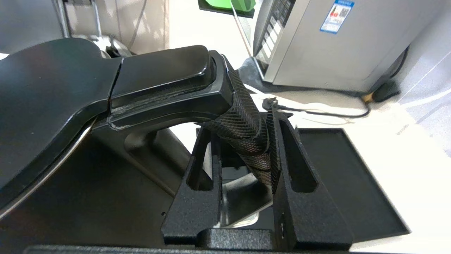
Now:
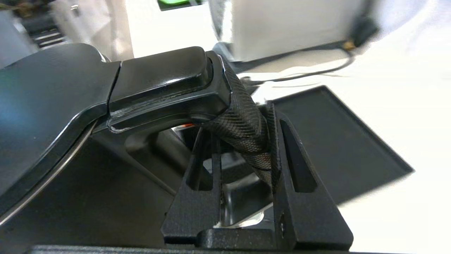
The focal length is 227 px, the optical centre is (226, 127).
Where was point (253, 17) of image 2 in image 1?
[297, 47]
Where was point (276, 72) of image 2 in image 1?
[300, 103]
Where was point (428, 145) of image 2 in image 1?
[423, 211]
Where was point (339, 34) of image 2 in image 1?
[363, 86]
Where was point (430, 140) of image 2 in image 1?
[425, 207]
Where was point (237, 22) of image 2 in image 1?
[282, 46]
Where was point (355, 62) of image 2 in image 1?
[371, 116]
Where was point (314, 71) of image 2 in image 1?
[334, 112]
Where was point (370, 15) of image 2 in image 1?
[396, 79]
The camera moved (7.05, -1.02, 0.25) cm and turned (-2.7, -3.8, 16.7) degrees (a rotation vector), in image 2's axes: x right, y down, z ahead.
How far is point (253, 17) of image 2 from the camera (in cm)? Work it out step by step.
Same point in image 1: (297, 47)
Lens distortion: small
Without the rotation = (297, 47) rotated by (2.7, 3.8, -16.7) degrees = (286, 13)
Disparity in x = 286 - 253 = 33 px
Pixels from centre = 286 - 226 = 60 px
Depth = (focal length * move right - pixels from centre * move ahead) / disparity = (227 * 7.05 - 60 * 0.25) / 33 = (1600.35 - 15) / 33 = 1585.35 / 33 = 48.0 cm
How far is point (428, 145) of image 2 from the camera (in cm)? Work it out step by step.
Same point in image 1: (423, 211)
Lens distortion: small
Without the rotation = (423, 211) rotated by (2.7, 3.8, -16.7) degrees = (464, 139)
Disparity in x = 464 - 428 = 36 px
Pixels from centre = 464 - 226 = 238 px
Depth = (focal length * move right - pixels from centre * move ahead) / disparity = (227 * 7.05 - 238 * 0.25) / 36 = (1600.35 - 59.5) / 36 = 1540.85 / 36 = 42.8 cm
